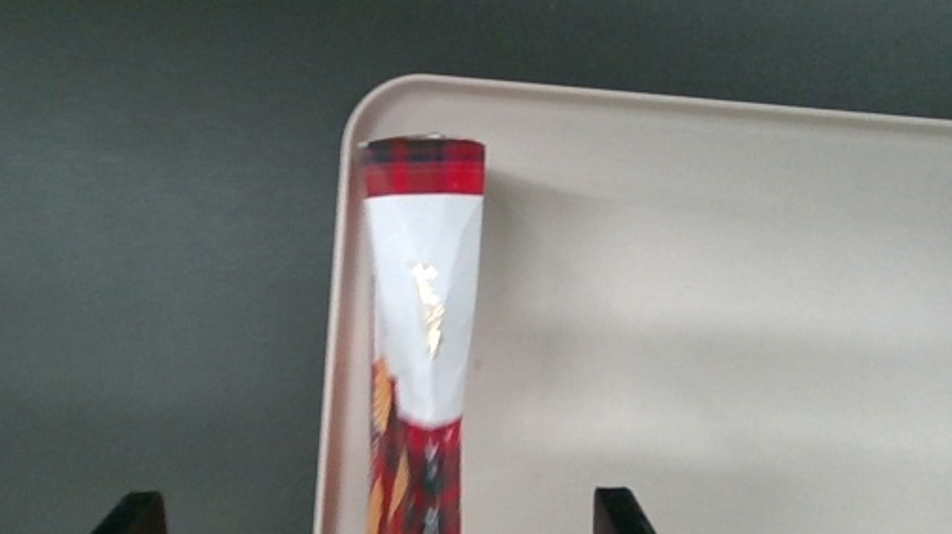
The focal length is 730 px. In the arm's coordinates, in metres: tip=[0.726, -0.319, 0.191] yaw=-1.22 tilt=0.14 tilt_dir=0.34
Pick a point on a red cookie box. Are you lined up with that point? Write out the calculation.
Red cookie box: pixel (424, 367)
Going straight down, the gripper lands at: (390, 418)
Gap right in the picture ≈ 0.012 m
Gap up in the picture ≈ 0.017 m
Picture right, in the arm's axes = (cos(yaw), sin(yaw)) = (cos(-1.22), sin(-1.22)) = (0.344, -0.939)
Picture up, in the arm's axes = (-sin(yaw), cos(yaw)) = (0.939, 0.344)
Move = gap right · picture right + gap up · picture up = 0.012 · (0.344, -0.939) + 0.017 · (0.939, 0.344) = (0.020, -0.005) m
Goal = tip + move = (0.726, -0.319) + (0.020, -0.005) = (0.746, -0.324) m
Distance to move = √(0.020² + (-0.005)²) = 0.021 m
Lined up (within 0.02 m)? 0.021 ≥ 0.02, so no
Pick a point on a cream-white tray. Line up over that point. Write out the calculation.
Cream-white tray: pixel (726, 367)
Going straight down, the gripper lands at: (390, 418)
Gap right in the picture ≈ 0.150 m
Gap up in the picture ≈ -0.003 m
Picture right, in the arm's axes = (cos(yaw), sin(yaw)) = (cos(-1.22), sin(-1.22)) = (0.344, -0.939)
Picture up, in the arm's axes = (-sin(yaw), cos(yaw)) = (0.939, 0.344)
Move = gap right · picture right + gap up · picture up = 0.150 · (0.344, -0.939) + (-0.003) · (0.939, 0.344) = (0.049, -0.142) m
Goal = tip + move = (0.726, -0.319) + (0.049, -0.142) = (0.775, -0.461) m
Distance to move = √(0.049² + (-0.142)²) = 0.150 m
Lined up already (within 0.02 m)? 0.150 ≥ 0.02, so no
